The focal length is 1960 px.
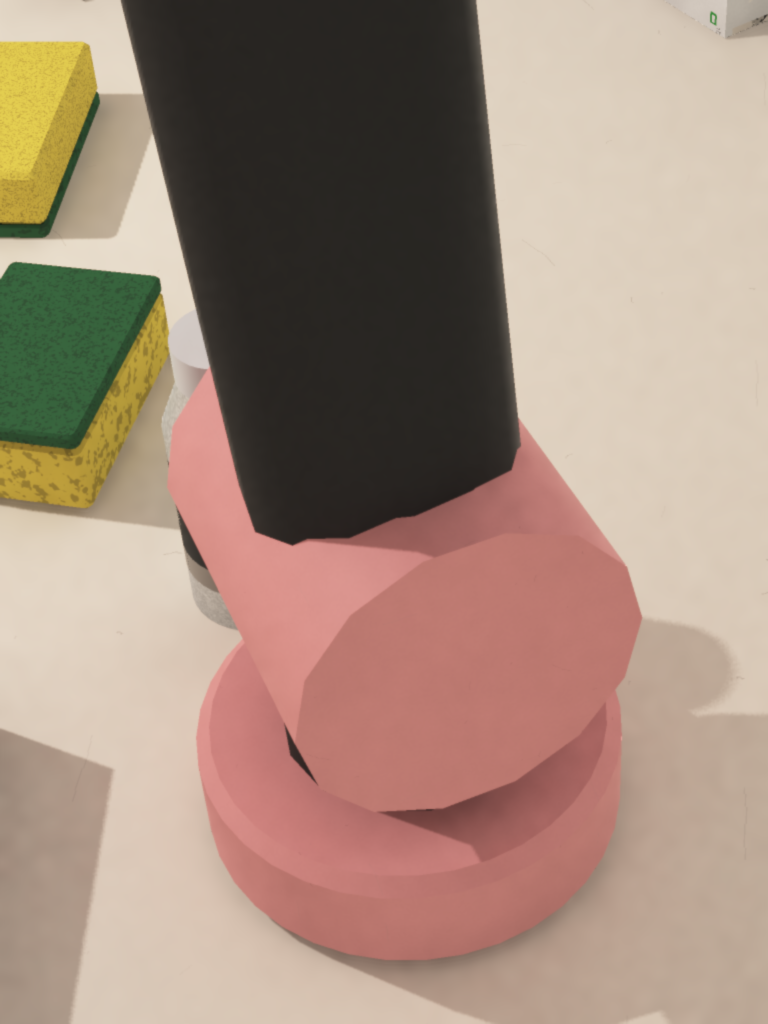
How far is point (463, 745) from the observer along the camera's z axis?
1.528 feet

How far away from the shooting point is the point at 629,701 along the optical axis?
0.57m

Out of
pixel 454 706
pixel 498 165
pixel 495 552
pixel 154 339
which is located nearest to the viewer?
pixel 495 552

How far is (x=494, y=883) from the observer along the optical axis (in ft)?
1.61

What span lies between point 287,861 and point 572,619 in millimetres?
103

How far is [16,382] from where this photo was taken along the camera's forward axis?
64.2 cm

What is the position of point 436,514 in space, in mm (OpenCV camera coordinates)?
(12, 1, 430)

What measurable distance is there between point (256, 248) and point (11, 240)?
39.8cm

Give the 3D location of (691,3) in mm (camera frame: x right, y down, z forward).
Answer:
(132, -218, 841)

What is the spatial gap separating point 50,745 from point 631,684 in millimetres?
170

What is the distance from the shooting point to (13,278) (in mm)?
683

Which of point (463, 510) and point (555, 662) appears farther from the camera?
point (555, 662)

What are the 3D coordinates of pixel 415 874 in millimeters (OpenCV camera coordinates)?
(8, 90, 487)

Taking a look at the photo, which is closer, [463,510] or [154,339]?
[463,510]

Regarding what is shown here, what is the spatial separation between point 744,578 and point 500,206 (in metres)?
0.21

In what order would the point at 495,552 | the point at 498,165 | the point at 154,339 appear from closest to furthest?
the point at 495,552, the point at 154,339, the point at 498,165

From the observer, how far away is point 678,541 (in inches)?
24.25

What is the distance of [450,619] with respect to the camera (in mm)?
435

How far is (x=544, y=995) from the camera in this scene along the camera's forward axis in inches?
19.70

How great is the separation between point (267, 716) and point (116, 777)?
0.196 feet

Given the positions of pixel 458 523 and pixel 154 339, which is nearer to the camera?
pixel 458 523

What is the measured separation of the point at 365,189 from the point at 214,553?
134mm

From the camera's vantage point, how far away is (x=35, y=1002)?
50.8 cm
